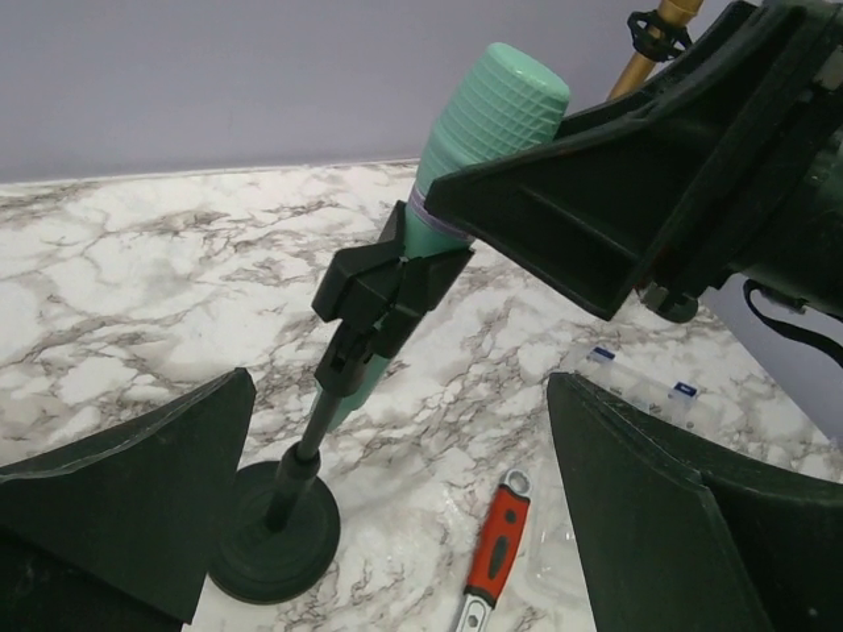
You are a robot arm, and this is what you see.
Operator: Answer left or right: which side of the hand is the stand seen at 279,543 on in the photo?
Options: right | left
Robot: left
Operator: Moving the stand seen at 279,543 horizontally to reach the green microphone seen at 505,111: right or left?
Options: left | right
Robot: right
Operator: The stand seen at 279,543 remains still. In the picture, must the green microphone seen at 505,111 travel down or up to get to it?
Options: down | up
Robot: down
